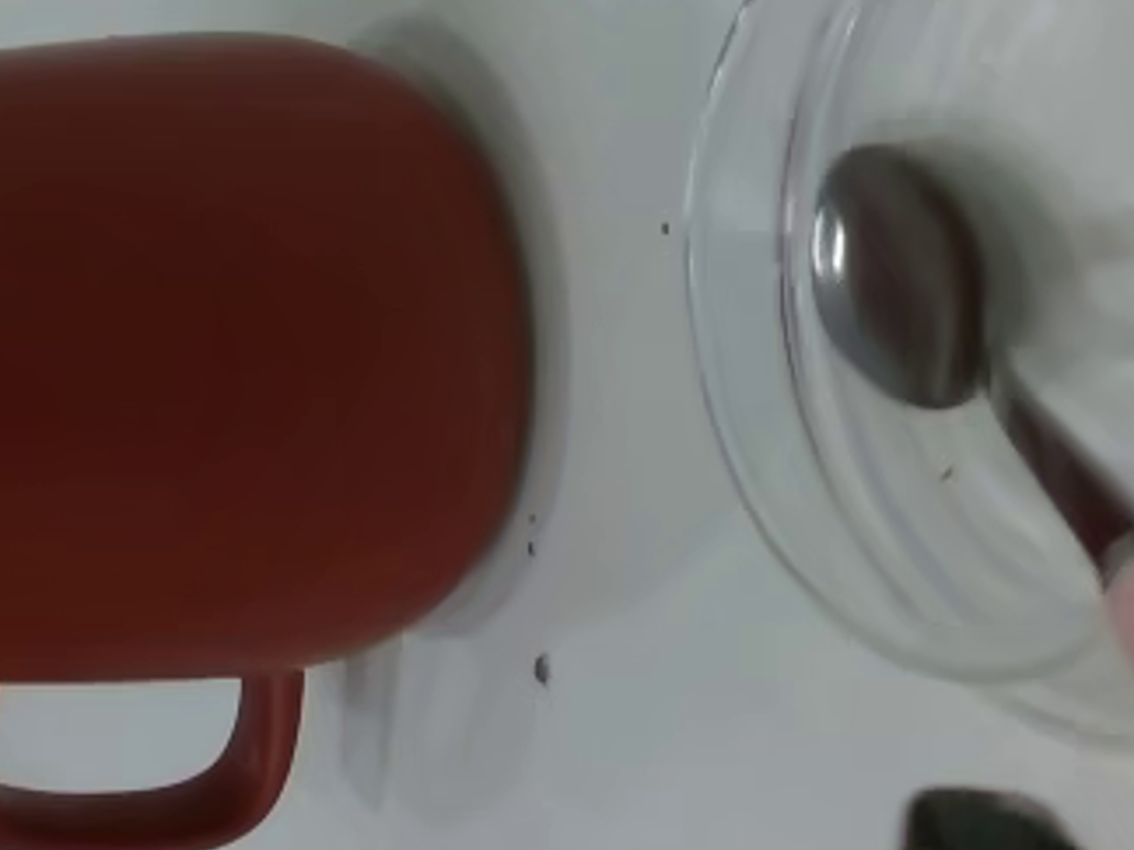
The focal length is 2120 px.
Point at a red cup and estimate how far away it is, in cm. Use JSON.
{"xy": [148, 323], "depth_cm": 26.3}
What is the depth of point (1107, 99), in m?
0.202
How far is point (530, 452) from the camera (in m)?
0.298
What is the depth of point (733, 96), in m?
0.253
